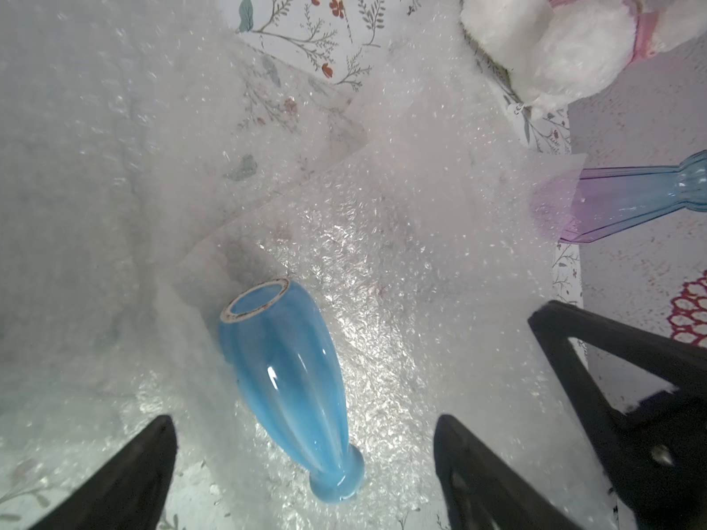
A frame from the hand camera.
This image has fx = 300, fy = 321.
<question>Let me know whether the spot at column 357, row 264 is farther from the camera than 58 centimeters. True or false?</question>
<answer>False</answer>
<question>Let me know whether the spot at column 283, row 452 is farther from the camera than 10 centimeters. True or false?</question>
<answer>True</answer>
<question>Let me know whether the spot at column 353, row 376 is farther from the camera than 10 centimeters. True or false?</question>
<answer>True</answer>
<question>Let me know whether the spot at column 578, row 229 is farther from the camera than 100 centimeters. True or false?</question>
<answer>False</answer>
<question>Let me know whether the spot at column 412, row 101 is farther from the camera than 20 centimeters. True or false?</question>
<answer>True</answer>
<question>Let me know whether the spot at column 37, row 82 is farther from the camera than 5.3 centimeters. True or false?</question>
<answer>True</answer>
